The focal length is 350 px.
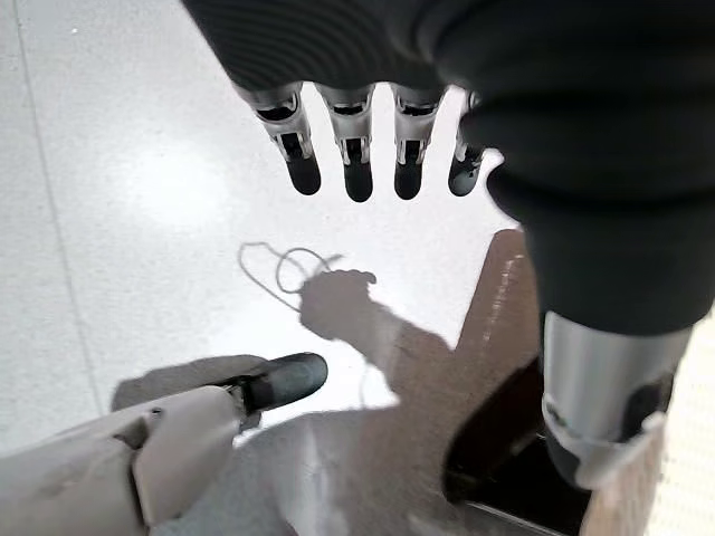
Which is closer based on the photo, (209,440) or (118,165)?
(209,440)

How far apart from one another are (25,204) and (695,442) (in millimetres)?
781

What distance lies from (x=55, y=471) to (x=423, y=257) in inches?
19.70

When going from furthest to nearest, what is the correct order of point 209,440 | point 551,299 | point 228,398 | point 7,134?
1. point 7,134
2. point 228,398
3. point 209,440
4. point 551,299

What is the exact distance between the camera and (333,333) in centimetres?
53.8

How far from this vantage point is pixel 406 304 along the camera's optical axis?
564 millimetres

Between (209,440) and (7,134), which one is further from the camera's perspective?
(7,134)

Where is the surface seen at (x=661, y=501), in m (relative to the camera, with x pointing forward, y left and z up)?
(0.232, -0.198, -0.143)

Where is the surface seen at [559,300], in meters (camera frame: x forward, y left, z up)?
(0.071, -0.040, -0.003)

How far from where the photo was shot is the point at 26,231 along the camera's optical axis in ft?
1.583

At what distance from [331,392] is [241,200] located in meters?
0.326

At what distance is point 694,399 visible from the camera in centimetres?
24.9

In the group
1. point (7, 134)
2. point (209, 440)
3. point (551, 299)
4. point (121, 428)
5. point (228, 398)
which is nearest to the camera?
point (551, 299)

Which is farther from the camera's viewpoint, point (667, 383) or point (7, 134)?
point (7, 134)

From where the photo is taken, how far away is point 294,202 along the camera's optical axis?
0.559m

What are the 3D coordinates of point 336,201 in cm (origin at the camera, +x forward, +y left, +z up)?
(57.2, 4.6, 14.2)

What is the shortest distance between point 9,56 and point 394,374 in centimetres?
76.3

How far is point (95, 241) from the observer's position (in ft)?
1.628

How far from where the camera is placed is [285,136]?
5.60 inches

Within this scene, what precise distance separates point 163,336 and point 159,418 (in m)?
0.281

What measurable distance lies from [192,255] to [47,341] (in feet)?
0.695

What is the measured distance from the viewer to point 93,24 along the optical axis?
1.802 feet

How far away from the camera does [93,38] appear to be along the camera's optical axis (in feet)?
1.789
